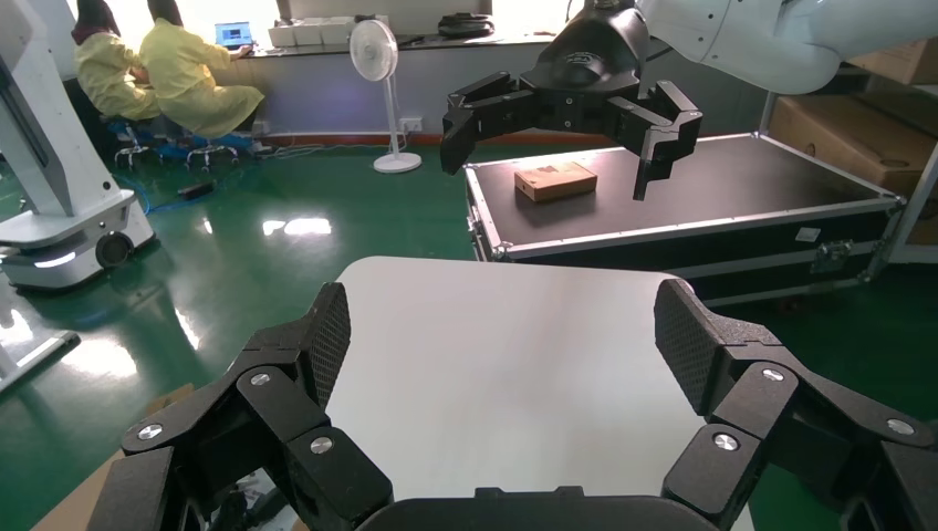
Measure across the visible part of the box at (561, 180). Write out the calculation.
Physical size: about 26.6 cm
Edge pixels: (518, 188), (596, 175)
Size in pixels = sqrt((596 - 518)^2 + (188 - 175)^2) = 79 px
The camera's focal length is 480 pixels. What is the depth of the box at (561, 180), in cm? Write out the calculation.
Distance = focal length * physical size / size in pixels = 480 * 26.6 / 79 = 161.6 cm
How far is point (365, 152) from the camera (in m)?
3.789
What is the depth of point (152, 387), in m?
1.739
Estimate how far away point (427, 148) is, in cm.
390.5
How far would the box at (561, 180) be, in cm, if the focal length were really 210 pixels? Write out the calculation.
Distance = focal length * physical size / size in pixels = 210 * 26.6 / 79 = 70.7 cm
